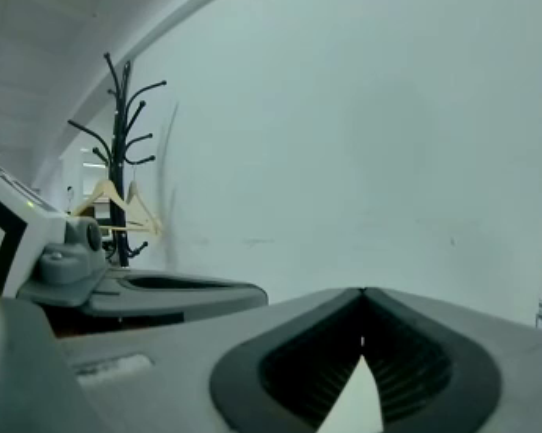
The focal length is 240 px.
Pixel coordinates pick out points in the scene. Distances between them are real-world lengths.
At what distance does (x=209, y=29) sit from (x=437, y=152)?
1115mm

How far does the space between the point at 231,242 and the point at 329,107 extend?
1.827 feet

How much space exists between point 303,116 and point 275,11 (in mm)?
472

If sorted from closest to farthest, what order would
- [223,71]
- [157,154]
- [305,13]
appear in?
[305,13] → [223,71] → [157,154]

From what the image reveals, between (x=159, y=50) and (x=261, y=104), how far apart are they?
0.976 m

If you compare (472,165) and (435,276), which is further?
(435,276)

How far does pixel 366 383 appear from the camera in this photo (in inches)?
17.74

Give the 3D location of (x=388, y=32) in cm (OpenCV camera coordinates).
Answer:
(29.0, -51.3, 47.2)

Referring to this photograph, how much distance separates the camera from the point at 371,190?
55.9 cm

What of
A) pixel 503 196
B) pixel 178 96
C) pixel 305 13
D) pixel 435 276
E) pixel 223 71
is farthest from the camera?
pixel 178 96

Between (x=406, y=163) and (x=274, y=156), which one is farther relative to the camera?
(x=274, y=156)

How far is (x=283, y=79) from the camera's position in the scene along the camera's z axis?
27.40 inches

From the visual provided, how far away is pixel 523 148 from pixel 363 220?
17.51 inches

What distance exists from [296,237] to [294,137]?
0.296 meters

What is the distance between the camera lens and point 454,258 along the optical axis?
44.9cm

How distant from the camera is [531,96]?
273 mm

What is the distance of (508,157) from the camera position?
340 mm

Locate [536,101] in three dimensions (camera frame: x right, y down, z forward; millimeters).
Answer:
(592, -249, 268)

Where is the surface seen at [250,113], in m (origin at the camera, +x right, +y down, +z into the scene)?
(-0.084, -0.341, 0.785)

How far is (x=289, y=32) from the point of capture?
672mm

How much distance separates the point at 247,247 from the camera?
834 mm

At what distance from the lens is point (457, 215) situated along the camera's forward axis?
1.425 feet

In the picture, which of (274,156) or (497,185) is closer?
(497,185)
